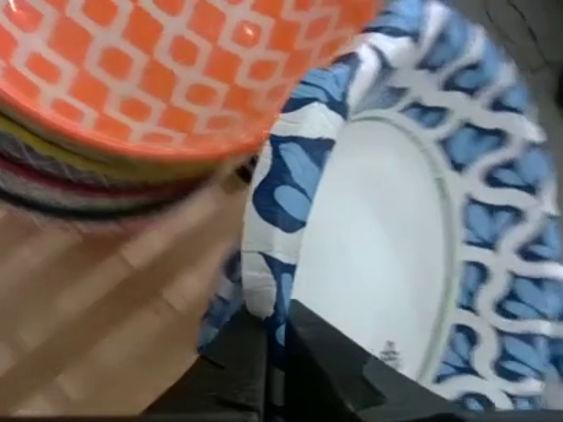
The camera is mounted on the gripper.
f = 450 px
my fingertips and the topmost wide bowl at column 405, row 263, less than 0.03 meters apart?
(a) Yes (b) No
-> (b) No
